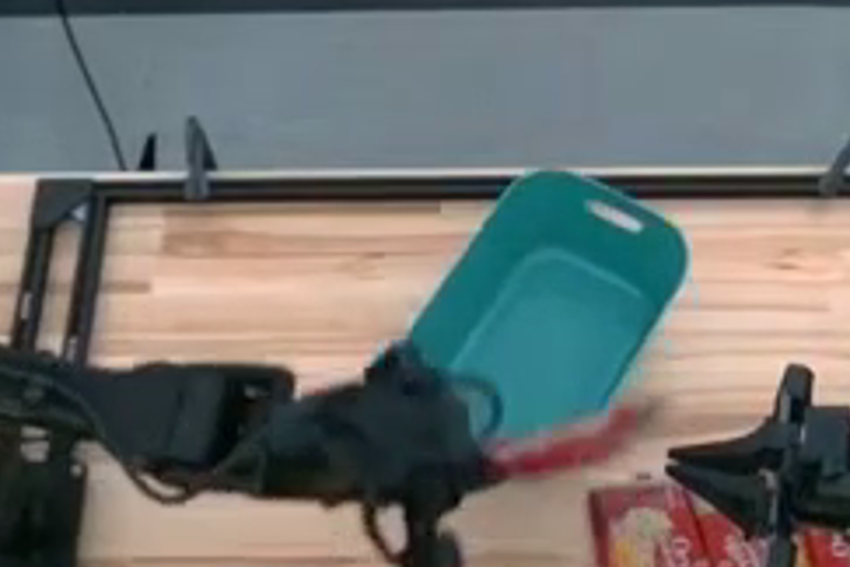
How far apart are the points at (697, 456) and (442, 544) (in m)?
0.21
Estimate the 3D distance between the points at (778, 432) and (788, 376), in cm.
4.5
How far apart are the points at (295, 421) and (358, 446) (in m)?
0.04
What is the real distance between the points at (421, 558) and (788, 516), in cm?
26.4
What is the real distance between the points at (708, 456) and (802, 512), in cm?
8.0
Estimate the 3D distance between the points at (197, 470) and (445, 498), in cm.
18.1
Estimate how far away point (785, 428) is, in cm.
81.8
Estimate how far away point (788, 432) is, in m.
0.82
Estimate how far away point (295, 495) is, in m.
0.73
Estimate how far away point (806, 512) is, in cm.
79.2
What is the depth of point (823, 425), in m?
0.75
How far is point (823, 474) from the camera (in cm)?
73.1
